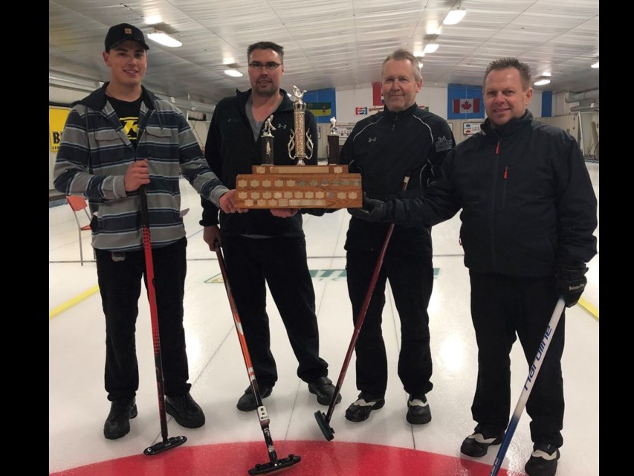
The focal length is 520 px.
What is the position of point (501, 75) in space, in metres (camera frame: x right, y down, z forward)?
(0.73, -0.64, 2.02)

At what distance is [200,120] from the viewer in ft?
70.4

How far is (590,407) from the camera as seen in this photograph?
267 centimetres

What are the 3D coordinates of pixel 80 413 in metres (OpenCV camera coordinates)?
(-1.28, 0.95, 2.82)

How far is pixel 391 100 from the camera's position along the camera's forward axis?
2371 millimetres

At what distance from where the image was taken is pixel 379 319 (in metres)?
2.63

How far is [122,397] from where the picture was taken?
8.52ft

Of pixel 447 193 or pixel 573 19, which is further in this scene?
pixel 573 19

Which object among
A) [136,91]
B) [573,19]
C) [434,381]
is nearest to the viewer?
[136,91]

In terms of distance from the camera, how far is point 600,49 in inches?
62.9

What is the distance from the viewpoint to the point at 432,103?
2475 centimetres

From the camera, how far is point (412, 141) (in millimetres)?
2383

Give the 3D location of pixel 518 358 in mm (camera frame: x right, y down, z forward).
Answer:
(1302, 776, 3322)

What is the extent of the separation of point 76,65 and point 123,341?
1220 cm

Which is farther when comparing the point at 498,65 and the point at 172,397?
the point at 172,397

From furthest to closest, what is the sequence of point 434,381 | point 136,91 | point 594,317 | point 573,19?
point 573,19
point 594,317
point 434,381
point 136,91

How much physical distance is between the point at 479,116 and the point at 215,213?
24.6 metres

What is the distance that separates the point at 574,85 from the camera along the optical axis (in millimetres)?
22627

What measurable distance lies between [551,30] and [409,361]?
1237cm

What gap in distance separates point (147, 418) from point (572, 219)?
7.43ft

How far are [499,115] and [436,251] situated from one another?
4899mm

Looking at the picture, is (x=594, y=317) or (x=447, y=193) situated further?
(x=594, y=317)

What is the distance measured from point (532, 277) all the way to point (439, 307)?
2390 millimetres
